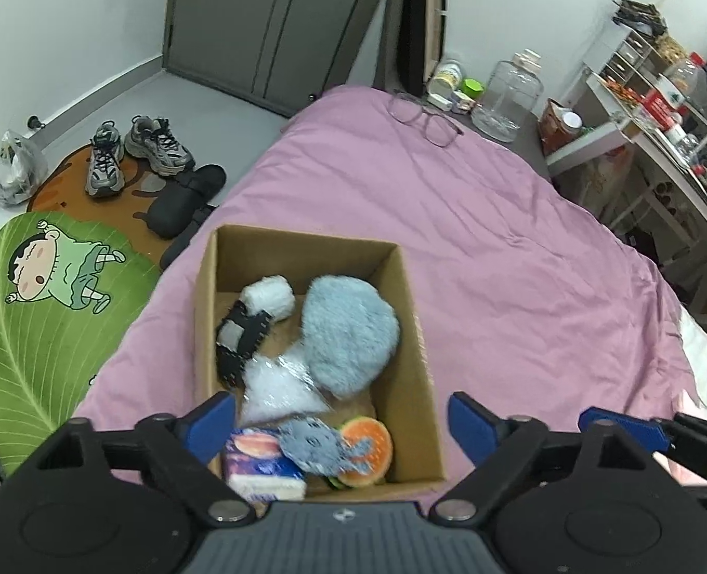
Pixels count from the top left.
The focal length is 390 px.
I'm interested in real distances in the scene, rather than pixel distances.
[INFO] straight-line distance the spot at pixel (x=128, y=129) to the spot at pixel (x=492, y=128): 1.093 m.
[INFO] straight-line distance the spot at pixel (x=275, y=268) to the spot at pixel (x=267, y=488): 0.179 m.
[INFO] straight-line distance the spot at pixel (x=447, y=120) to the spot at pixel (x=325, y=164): 0.258 m.
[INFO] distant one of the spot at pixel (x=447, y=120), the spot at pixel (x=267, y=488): The spot at pixel (x=447, y=120).
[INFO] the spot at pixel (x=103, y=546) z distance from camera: 0.041 m.
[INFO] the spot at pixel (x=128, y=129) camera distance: 1.042 m.
